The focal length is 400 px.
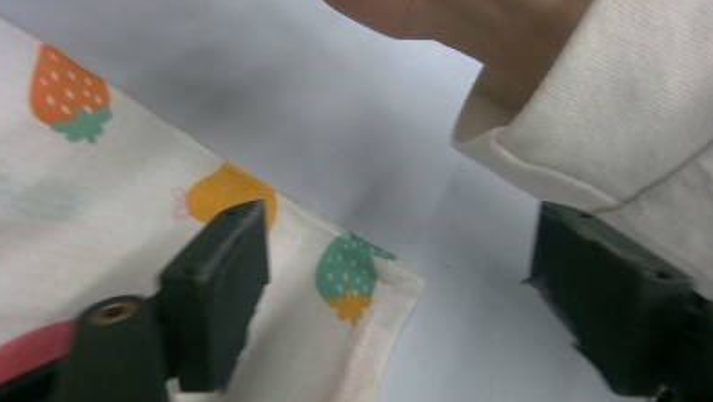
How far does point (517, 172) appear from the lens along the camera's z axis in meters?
0.13

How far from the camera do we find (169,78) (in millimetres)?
160

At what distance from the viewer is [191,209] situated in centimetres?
13.7

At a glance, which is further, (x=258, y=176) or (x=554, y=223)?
(x=258, y=176)

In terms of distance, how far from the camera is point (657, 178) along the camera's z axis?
4.42 inches

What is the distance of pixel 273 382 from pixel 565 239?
0.09 m

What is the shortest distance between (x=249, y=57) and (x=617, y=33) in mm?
146

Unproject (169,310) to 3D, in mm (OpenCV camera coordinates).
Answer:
(-31, 18, 66)

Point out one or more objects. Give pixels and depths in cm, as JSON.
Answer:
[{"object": "cream sleeve", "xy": [617, 100], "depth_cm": 10.5}]

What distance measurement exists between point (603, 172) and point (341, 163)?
0.10m

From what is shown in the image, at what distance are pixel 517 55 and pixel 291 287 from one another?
4.26 inches

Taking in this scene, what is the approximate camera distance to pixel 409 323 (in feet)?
0.50

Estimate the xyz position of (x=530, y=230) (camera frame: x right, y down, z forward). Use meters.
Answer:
(0.094, 0.016, 0.210)

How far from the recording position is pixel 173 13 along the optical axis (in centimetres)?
17.7

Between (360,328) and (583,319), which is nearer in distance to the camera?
(583,319)

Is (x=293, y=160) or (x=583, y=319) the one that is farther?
(x=293, y=160)

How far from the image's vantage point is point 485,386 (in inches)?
6.04

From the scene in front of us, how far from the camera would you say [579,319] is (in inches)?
3.28
